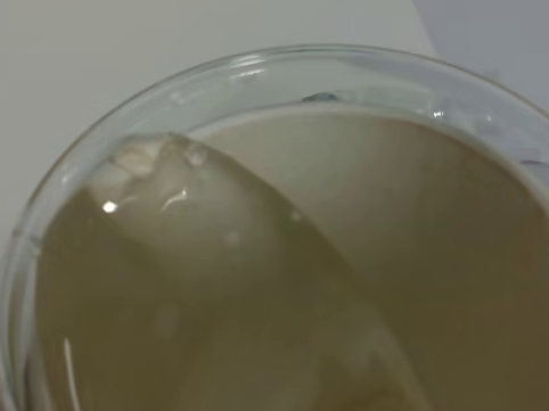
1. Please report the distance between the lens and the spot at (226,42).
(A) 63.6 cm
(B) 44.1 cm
B
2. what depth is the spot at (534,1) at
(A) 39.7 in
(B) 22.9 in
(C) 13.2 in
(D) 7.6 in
B
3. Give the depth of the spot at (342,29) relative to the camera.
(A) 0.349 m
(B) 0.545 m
B
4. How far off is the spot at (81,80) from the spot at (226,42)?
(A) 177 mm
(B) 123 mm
B
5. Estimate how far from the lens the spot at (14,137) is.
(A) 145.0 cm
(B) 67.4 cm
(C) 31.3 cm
C
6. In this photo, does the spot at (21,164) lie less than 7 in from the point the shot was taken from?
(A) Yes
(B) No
B
